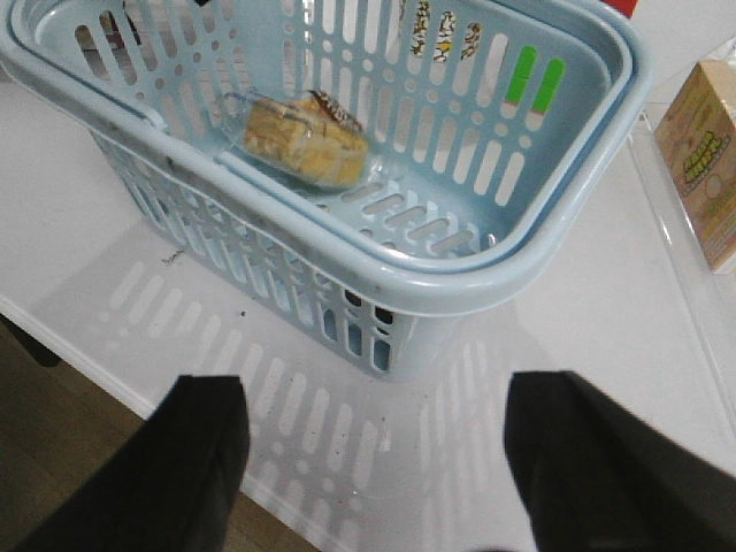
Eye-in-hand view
The estimated depth of the surface at (422, 303) from the camera is 21.8 centimeters.
Comparing how far the surface at (683, 432) and the surface at (185, 153) are from the camera, the nearer is the surface at (185, 153).
Judging by eye, the surface at (549, 376) is 10.6 centimeters from the camera.
The distance separating the surface at (422, 303) and the surface at (683, 432) is roughly 26.8 centimeters.
